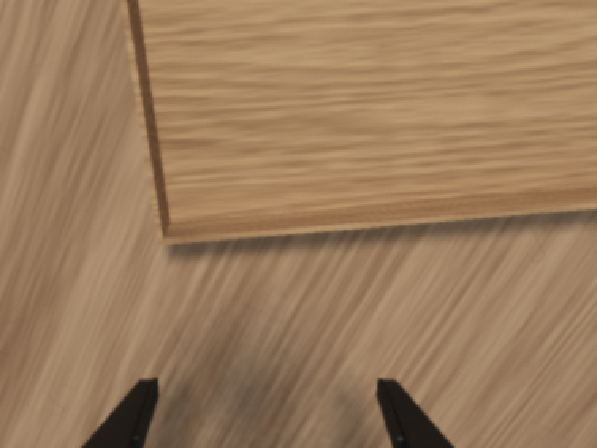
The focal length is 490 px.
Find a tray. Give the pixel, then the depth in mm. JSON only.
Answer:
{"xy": [439, 26], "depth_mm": 184}

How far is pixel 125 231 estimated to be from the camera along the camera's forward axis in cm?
20.0

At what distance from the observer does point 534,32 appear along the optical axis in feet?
0.618

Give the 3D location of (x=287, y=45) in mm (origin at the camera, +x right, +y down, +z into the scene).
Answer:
(-5, -66, 180)

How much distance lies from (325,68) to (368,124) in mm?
27

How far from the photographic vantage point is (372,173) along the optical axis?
0.656ft

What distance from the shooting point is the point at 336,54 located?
183 mm

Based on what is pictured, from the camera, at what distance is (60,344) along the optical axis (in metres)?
0.214

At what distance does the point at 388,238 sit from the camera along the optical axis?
213 millimetres

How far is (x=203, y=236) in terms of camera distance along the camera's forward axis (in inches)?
7.12

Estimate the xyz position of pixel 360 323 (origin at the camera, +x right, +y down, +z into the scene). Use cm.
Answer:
(2.7, 4.5, 22.6)

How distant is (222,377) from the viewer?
22.8 centimetres
